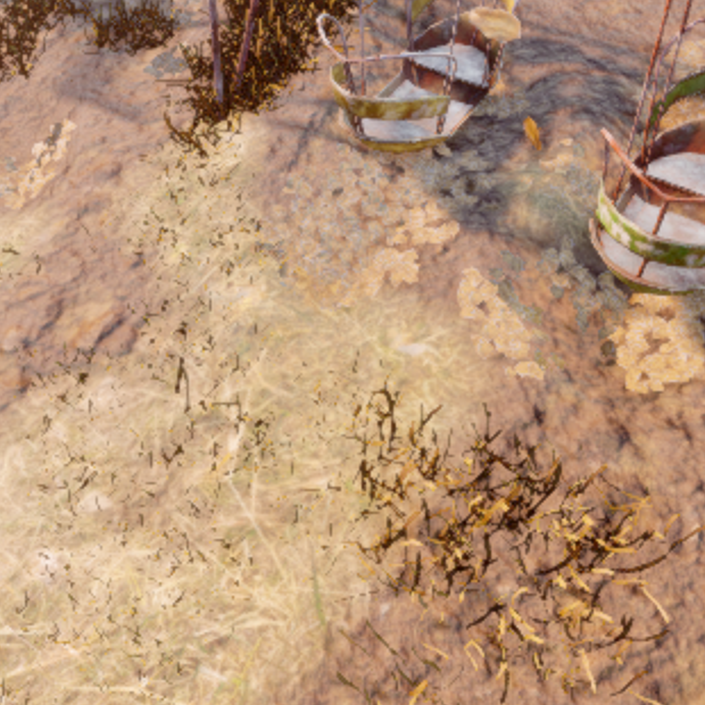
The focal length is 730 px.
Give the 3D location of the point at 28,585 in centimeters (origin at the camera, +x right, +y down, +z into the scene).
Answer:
(-210, 146, 492)

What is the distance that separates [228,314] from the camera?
5852 millimetres

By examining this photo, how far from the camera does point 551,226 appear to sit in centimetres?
622

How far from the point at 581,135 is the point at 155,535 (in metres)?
4.97

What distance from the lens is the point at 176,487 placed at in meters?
5.16

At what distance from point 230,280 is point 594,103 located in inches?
153

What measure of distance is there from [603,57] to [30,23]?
669 cm

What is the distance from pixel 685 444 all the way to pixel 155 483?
3609 millimetres

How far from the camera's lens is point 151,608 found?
15.7 feet

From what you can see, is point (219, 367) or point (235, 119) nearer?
point (219, 367)

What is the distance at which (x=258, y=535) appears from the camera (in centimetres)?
496

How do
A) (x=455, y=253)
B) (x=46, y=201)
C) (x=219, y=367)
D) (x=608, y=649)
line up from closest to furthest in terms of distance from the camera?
1. (x=608, y=649)
2. (x=219, y=367)
3. (x=455, y=253)
4. (x=46, y=201)

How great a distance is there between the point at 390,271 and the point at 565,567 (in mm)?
2760

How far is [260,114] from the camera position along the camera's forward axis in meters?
7.01

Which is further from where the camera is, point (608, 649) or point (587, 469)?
point (587, 469)

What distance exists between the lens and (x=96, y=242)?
20.8 ft

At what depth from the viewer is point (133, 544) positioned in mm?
5000

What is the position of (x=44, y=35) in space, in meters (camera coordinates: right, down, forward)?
(-3.75, -3.88, 8.33)

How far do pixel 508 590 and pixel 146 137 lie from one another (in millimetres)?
5323

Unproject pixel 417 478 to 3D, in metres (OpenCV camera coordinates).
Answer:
(0.43, 0.81, 5.07)

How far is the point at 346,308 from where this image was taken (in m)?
6.14

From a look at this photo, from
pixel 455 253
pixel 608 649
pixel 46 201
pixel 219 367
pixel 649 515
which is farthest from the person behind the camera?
pixel 46 201
